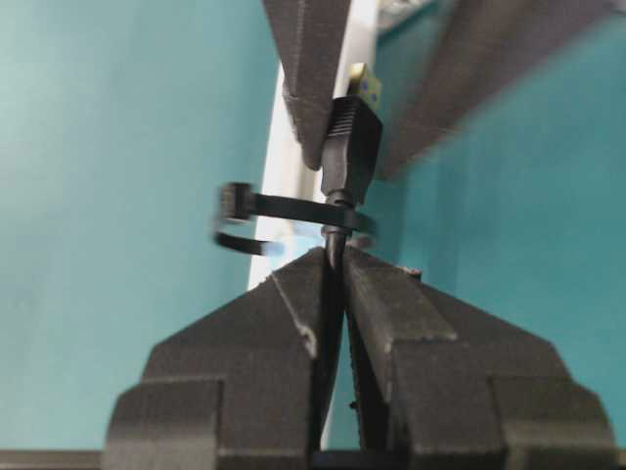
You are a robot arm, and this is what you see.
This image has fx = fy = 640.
<question>Can you measure the spot at (232,65) to the spot at (436,352) in cm?</question>
<answer>18</answer>
<question>Depth estimate for the spot at (203,366), please. Give it in cm.</question>
<answer>8</answer>
<question>which is deeper the spot at (250,48) or the spot at (436,352)</question>
<answer>spot at (250,48)</answer>
<question>Roughly how far is the spot at (567,190) from the spot at (250,48) in the actual scene in cm?</question>
<answer>13</answer>
<question>what depth is the spot at (527,439) at
Give it in cm.</question>
<answer>8</answer>
<question>How far away from the viewer does the spot at (232,65) sit in cm?</question>
<answer>24</answer>
